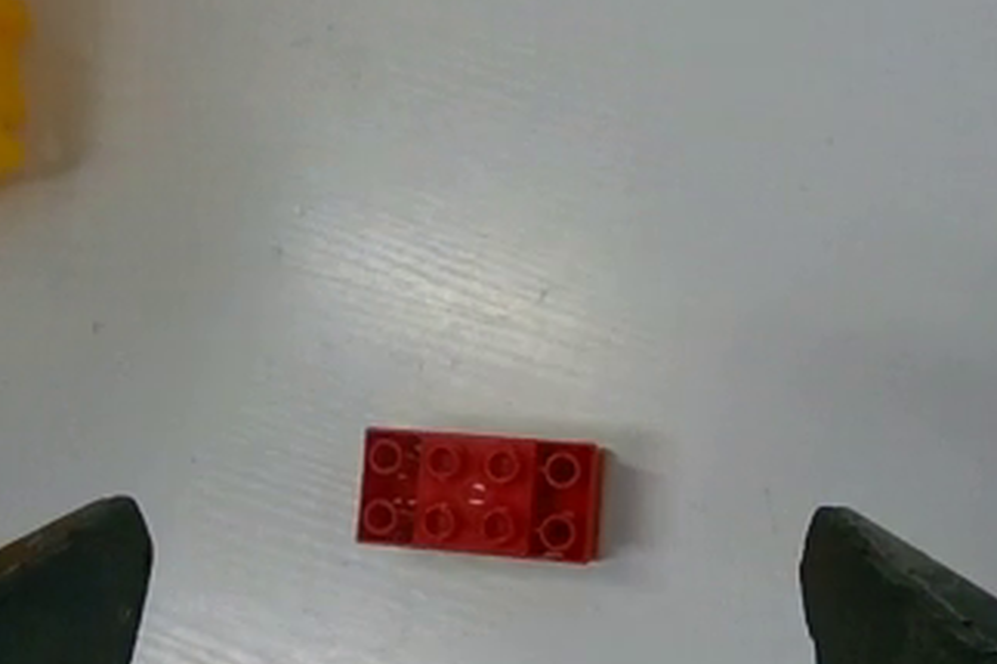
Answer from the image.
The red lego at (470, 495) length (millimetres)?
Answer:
Maybe 65 mm.
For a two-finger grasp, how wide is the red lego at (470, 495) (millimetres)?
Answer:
roughly 30 mm
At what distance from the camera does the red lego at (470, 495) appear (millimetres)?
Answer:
That's 323 mm.
